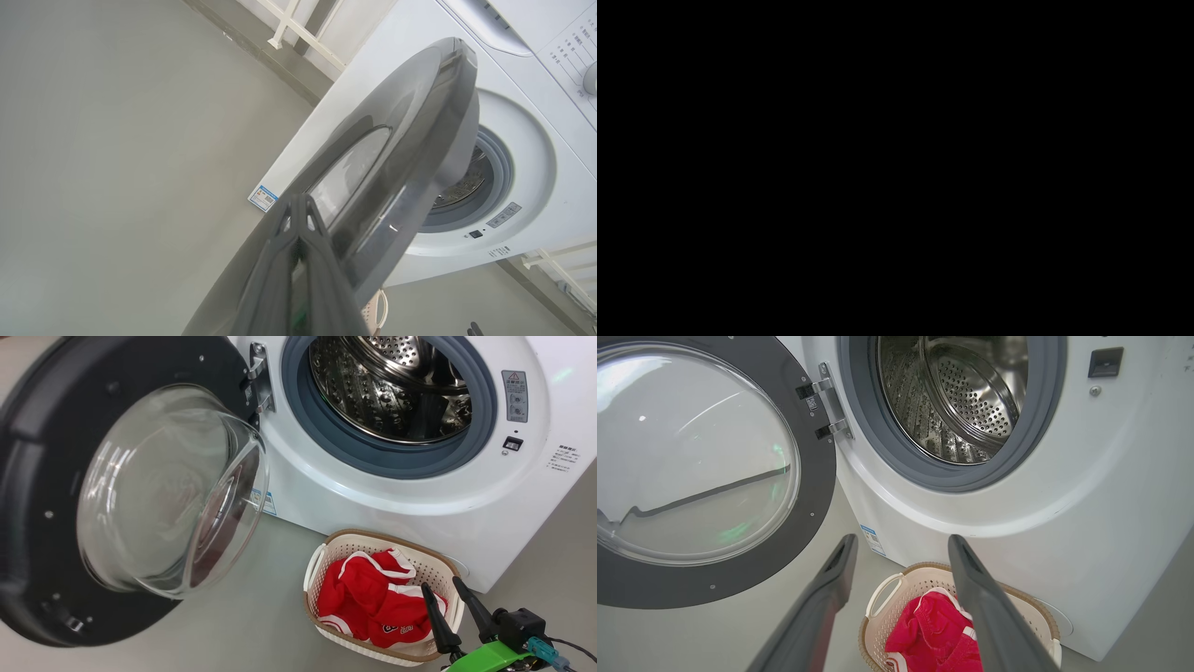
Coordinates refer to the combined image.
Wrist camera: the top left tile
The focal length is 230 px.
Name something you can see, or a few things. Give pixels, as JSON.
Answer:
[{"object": "door", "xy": [420, 121]}]

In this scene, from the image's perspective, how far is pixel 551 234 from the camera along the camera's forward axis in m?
0.477

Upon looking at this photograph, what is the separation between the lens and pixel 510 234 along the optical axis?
0.507 meters

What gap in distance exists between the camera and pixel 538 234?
19.23 inches

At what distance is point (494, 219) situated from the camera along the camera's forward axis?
50.2cm
